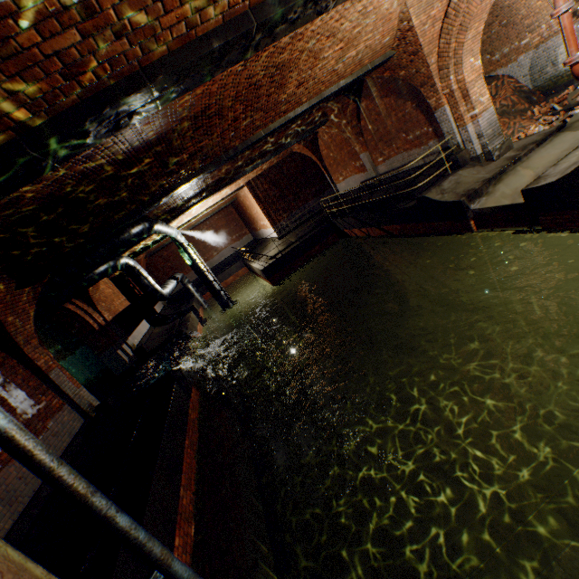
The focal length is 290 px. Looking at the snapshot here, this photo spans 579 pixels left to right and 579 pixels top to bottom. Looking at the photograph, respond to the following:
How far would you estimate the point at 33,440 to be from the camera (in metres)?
1.27

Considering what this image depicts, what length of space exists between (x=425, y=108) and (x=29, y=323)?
45.4 ft

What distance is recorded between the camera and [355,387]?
39.7ft

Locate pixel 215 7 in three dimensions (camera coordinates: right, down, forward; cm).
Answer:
(-68, -261, 268)

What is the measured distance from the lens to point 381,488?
318 inches

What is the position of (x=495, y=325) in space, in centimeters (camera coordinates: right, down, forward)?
(690, 120, 971)

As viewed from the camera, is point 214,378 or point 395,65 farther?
point 214,378

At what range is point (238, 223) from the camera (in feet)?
89.6

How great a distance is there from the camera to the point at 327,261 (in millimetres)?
17172

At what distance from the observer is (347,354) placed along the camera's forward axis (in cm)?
1439

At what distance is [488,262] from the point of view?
899cm

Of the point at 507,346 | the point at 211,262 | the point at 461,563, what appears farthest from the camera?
the point at 211,262

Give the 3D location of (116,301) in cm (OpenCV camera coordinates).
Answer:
(-877, 62, 1466)

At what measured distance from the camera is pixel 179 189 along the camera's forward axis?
25.0 ft

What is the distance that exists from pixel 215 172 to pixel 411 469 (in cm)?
1166

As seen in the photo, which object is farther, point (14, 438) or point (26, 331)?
point (26, 331)

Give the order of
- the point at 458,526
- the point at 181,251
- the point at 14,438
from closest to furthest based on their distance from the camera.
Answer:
the point at 14,438 < the point at 458,526 < the point at 181,251

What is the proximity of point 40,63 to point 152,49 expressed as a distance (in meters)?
0.92

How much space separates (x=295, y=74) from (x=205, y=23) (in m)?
4.43

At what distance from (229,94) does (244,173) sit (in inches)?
293

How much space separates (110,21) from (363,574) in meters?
9.94

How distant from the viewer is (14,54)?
205 cm

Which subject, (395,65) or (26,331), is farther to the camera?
(395,65)
